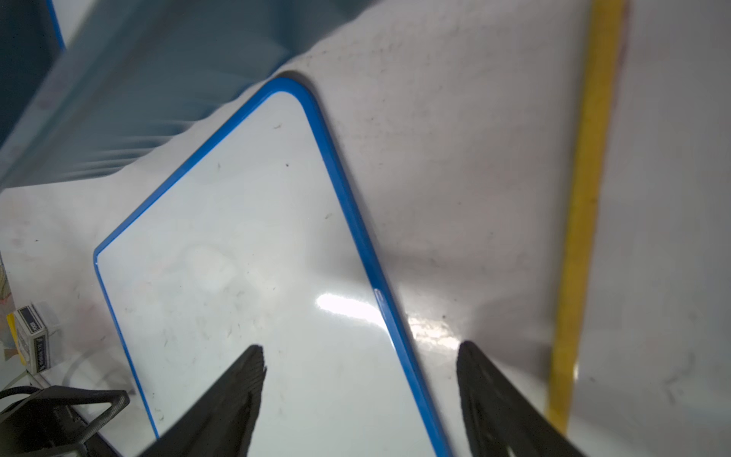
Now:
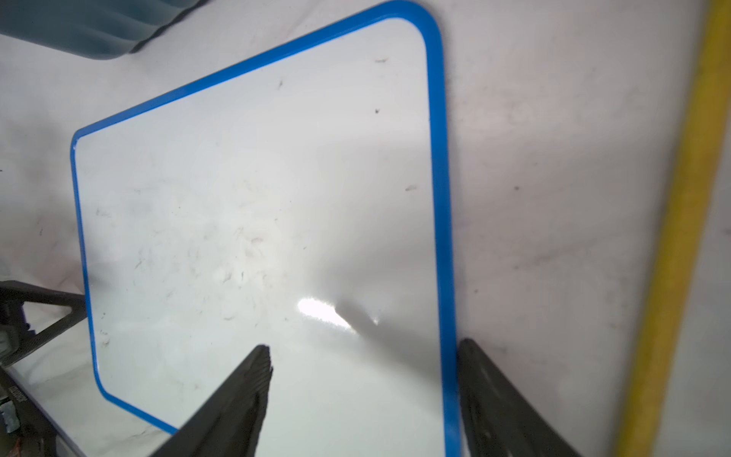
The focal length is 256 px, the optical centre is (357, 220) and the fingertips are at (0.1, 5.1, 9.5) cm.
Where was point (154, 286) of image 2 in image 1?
[181, 357]
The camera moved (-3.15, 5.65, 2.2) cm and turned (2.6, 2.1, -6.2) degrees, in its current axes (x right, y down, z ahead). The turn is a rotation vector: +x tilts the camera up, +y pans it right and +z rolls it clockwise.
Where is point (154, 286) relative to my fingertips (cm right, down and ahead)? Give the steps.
Same point in image 1: (181, 357)
Lens distortion: small, but non-square pixels can throw off triangulation
Depth ≈ 18.2 cm
Right of the camera ≈ -14.5 cm
Down from the camera ≈ 4.4 cm
Offset = (right, down, depth) − fingertips = (-14.5, 4.4, 18.2) − (0.1, 5.1, 9.5) = (-14.6, -0.7, 8.7) cm
Would closing now pinch that exact spot? no
